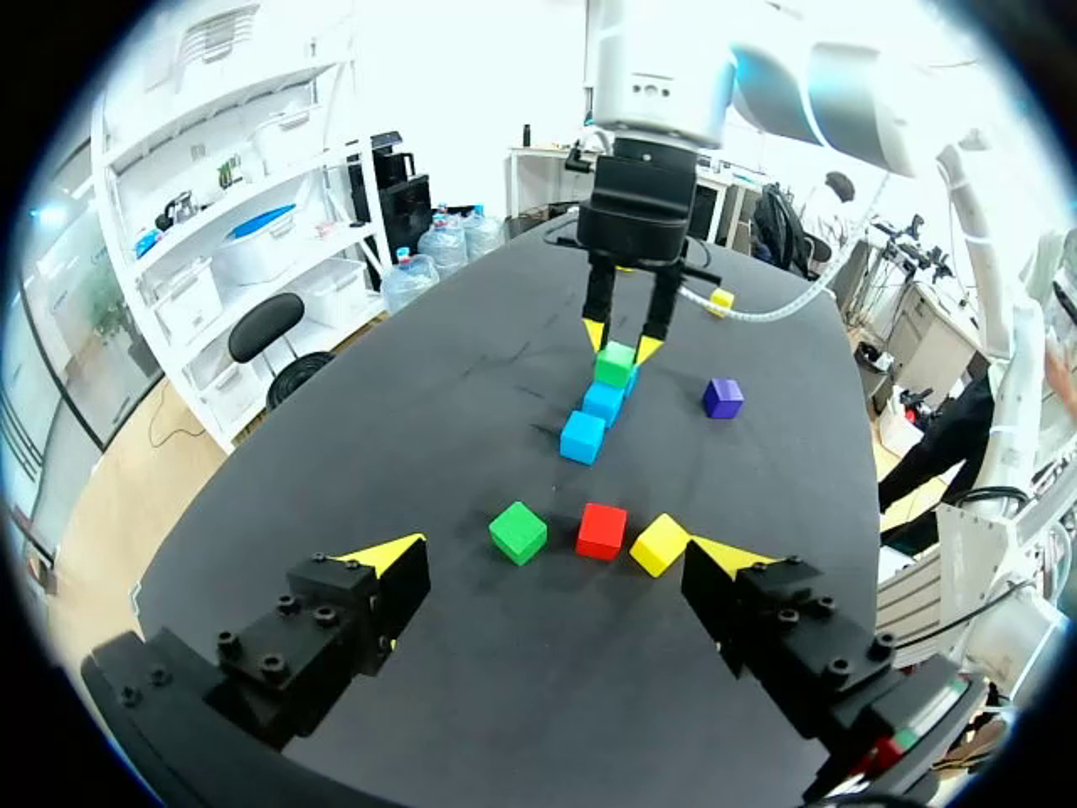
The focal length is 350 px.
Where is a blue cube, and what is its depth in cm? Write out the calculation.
Position in the image: (581, 436)
Edge pixels: (574, 460), (589, 414)
Span in the image = √((589 - 574)² + (460 - 414)²) = 48 px
Real span ≈ 4.2 cm
Depth = focal length · real span / span in the image = 350 · 4.2 / 48 = 30.6 cm
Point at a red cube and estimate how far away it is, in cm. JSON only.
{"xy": [603, 522], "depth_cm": 23.9}
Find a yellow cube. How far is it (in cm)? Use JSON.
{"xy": [663, 539], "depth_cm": 22.9}
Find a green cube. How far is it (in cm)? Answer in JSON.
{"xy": [517, 531], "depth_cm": 23.3}
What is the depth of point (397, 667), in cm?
18.2
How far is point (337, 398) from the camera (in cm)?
35.2
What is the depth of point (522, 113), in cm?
219.7
